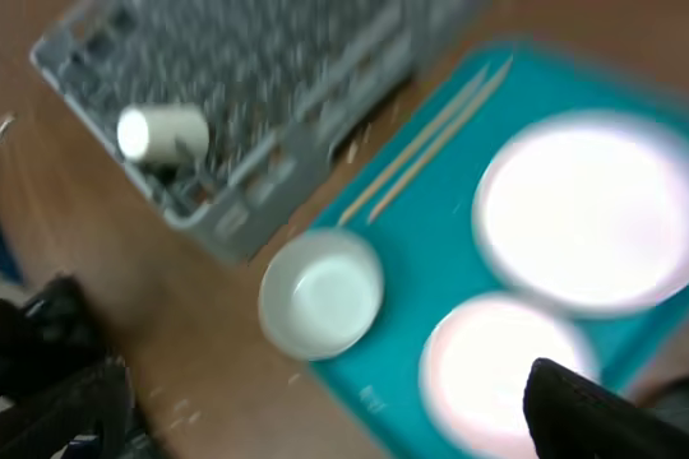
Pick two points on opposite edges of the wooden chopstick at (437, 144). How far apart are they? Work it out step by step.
Real size ≈ 24.8 cm
Opposite edges: (368, 221), (511, 63)
Apparent size = √((511 − 368)² + (221 − 63)²) = 213 px
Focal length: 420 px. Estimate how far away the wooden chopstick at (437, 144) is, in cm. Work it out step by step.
Depth = focal length × real size / apparent size = 420 × 24.8 / 213 = 48.9 cm
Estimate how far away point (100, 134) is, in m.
0.504
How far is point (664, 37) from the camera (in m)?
0.437
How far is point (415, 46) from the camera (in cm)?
47.0
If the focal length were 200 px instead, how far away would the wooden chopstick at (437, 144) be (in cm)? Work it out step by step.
Depth = focal length × real size / apparent size = 200 × 24.8 / 213 = 23.3 cm
